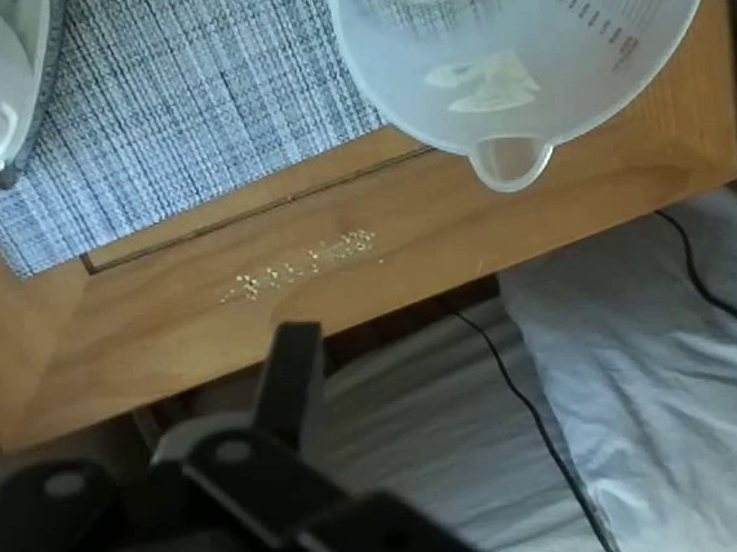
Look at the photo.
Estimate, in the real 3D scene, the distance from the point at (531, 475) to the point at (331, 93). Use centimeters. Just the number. 37.4
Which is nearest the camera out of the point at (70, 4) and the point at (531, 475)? point at (70, 4)
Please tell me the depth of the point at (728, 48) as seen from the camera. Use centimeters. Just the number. 47.6
